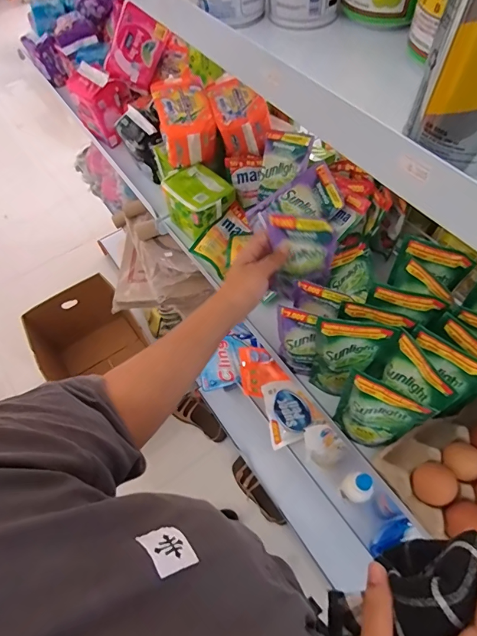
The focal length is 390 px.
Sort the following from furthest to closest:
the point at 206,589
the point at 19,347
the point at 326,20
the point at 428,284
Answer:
the point at 19,347 → the point at 428,284 → the point at 326,20 → the point at 206,589

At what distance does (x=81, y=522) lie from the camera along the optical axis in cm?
21.4

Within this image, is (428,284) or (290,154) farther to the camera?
(290,154)

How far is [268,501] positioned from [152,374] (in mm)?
962

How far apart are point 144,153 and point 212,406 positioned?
0.873 metres

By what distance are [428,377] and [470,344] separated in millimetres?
63

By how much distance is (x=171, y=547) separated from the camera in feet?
0.772

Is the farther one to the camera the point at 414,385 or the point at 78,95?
the point at 78,95

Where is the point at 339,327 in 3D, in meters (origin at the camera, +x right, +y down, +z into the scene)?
(0.113, 0.011, 0.444)

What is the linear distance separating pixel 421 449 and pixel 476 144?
38.7 centimetres

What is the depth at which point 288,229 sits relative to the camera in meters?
0.472

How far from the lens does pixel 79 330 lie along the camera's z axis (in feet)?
5.135

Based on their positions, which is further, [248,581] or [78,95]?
[78,95]

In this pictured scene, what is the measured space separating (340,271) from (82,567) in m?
0.542

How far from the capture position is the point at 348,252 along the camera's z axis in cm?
63.7

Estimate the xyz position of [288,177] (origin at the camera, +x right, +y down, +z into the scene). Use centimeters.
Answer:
(8.0, -22.5, 63.4)

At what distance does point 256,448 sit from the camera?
1315 millimetres

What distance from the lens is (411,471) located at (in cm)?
46.1

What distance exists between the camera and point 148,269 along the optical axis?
1046mm

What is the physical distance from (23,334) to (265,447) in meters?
0.959

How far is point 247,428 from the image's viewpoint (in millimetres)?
1335

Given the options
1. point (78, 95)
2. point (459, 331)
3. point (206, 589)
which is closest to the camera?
point (206, 589)

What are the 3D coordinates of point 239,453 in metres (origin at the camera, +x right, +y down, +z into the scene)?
(0.005, 0.456, 1.328)
